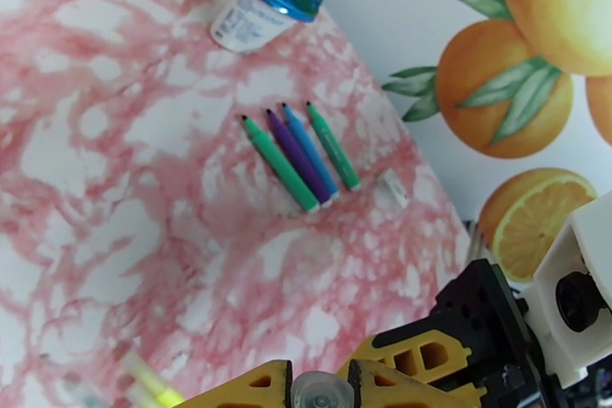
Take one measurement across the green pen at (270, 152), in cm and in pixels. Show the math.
Physical size ~ 12.2 cm
Opposite edges: (243, 116), (315, 211)
Apparent size = sqrt((315 - 243)**2 + (211 - 116)**2) = 119 px
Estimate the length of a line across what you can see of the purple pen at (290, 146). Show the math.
Physical size ~ 11.9 cm
Opposite edges: (267, 112), (328, 204)
Apparent size = sqrt((328 - 267)**2 + (204 - 112)**2) = 110 px
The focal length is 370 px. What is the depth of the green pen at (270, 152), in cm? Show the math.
Distance from the camera = focal length * physical size / apparent size = 370 * 12.2 / 119 = 37.9 cm
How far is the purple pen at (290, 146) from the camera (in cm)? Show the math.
Distance from the camera = focal length * physical size / apparent size = 370 * 11.9 / 110 = 40.0 cm
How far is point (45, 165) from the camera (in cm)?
20.7
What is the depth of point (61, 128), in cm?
22.3
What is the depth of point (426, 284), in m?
0.512
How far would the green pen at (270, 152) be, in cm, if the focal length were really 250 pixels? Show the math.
Distance from the camera = focal length * physical size / apparent size = 250 * 12.2 / 119 = 25.6 cm
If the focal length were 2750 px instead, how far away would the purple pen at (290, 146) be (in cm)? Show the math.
Distance from the camera = focal length * physical size / apparent size = 2750 * 11.9 / 110 = 297.5 cm
